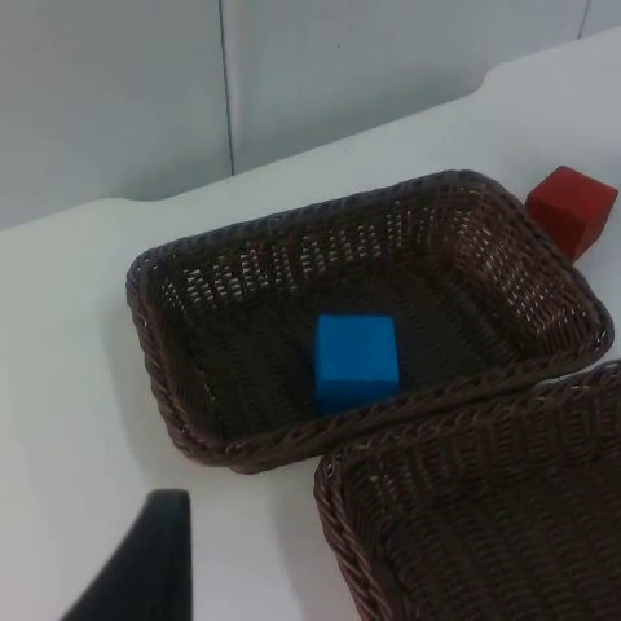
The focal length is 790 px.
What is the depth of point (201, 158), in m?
0.750
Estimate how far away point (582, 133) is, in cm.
74.0
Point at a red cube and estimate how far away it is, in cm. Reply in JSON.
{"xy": [572, 206], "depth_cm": 60.8}
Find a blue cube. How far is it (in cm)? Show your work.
Location: (356, 352)
Edges: (314, 364), (397, 361)
Span in the image = sqrt((397 - 314)^2 + (364 - 361)^2) = 83 px
True span: about 5.2 cm
Depth = focal length * true span / span in the image = 790 * 5.2 / 83 = 49.5 cm
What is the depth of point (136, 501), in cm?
52.7
